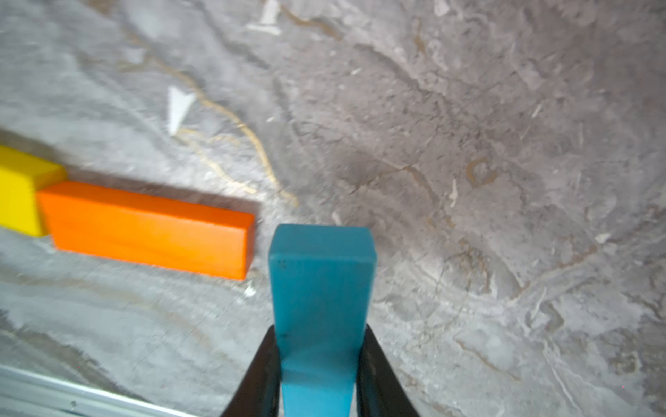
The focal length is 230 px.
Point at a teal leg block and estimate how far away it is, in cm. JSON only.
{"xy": [322, 259], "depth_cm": 6.4}
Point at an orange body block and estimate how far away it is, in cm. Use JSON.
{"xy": [102, 222], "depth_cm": 10.2}
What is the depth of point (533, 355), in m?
0.151
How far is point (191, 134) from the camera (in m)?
0.100
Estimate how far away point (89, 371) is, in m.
0.169
